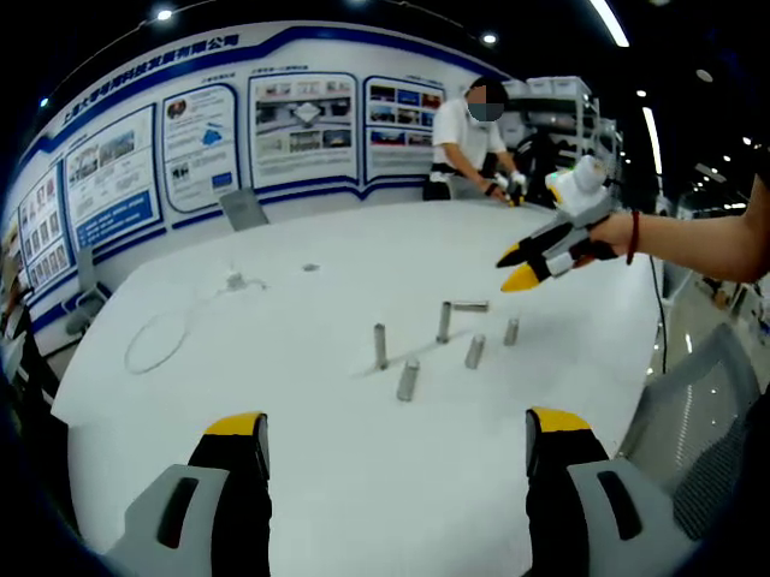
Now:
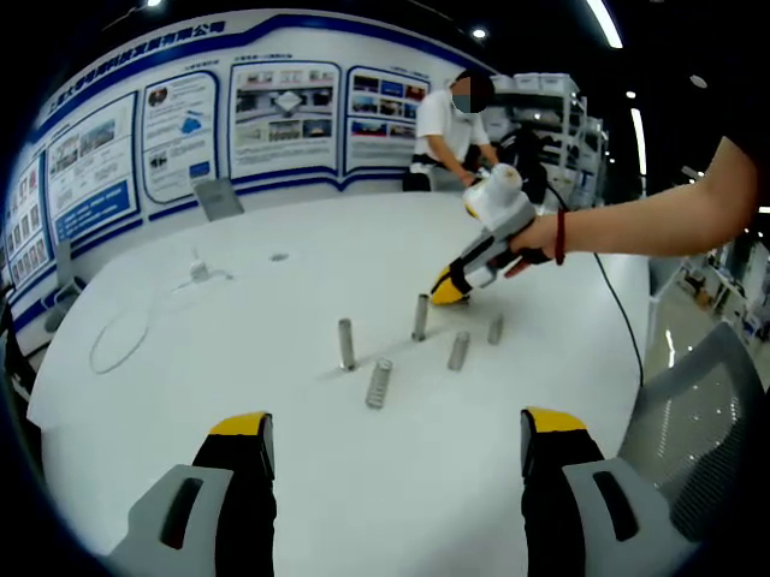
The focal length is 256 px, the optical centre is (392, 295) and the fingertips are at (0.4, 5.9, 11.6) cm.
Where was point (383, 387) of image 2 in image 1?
[412, 385]
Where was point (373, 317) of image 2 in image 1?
[401, 321]
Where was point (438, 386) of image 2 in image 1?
[462, 384]
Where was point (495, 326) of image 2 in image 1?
[511, 329]
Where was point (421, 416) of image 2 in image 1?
[445, 409]
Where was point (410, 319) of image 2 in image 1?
[435, 323]
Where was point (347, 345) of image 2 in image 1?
[381, 347]
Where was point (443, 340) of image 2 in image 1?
[464, 342]
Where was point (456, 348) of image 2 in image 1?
[473, 349]
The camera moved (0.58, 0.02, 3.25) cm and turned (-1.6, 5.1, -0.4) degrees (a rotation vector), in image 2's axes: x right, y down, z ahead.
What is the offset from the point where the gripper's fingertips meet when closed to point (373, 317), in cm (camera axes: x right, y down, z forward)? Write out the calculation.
Match in image 1: (401, 321)
Lens distortion: small
Without the rotation = (401, 321) rotated by (1.6, -5.1, 0.4) degrees = (378, 314)
Disparity in x = 378 - 373 = 5 px, too small to triangulate
Depth by eye ~ 32.9 cm
Right of the camera = (x - centre x) * depth / focal length = (373 - 392) * 32.9 / 256 = -2.4 cm
Down from the camera = (y - centre y) * depth / focal length = (317 - 295) * 32.9 / 256 = 2.8 cm
Offset = (right, down, depth) - fingertips = (-2.4, 2.8, 32.9) - (0.4, 5.9, 11.6) = (-2.8, -3.1, 21.3) cm
Would the fingertips close on that exact spot? no
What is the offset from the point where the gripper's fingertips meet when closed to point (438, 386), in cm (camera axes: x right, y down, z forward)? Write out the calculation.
Match in image 1: (462, 384)
Lens distortion: too large to triangulate
Depth by eye ~ 23.7 cm
Right of the camera ~ 4.5 cm
Down from the camera ~ 9.0 cm
Offset = (right, down, depth) - fingertips = (4.5, 9.0, 23.7) - (0.4, 5.9, 11.6) = (4.1, 3.1, 12.1) cm
Would the fingertips close on that exact spot? no
